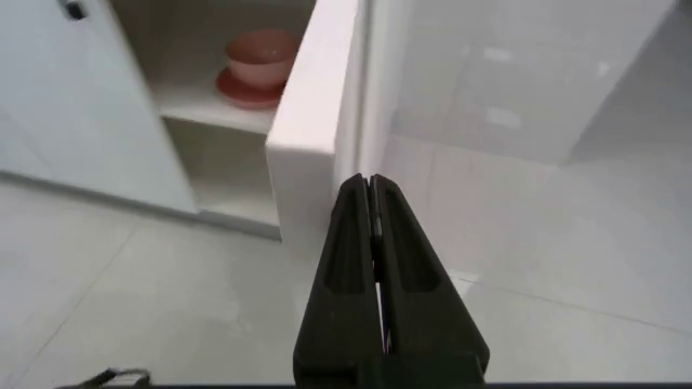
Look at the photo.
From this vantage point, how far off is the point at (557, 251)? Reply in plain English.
The camera sees the point at (557, 251) at a depth of 36.1 in.

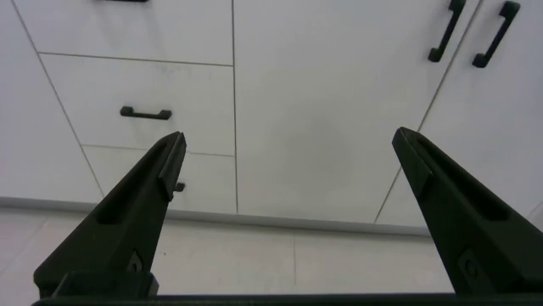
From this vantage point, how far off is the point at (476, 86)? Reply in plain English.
The camera sees the point at (476, 86) at a depth of 20.0 in.

